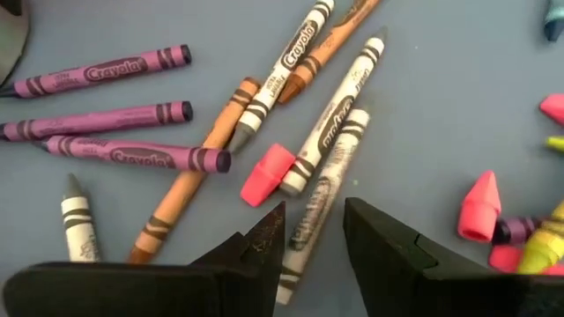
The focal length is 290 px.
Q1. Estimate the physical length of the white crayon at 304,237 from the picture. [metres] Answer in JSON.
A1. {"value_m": 0.078}

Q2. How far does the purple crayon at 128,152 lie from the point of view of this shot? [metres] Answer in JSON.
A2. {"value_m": 0.108}

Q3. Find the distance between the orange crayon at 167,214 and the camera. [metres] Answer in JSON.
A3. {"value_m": 0.105}

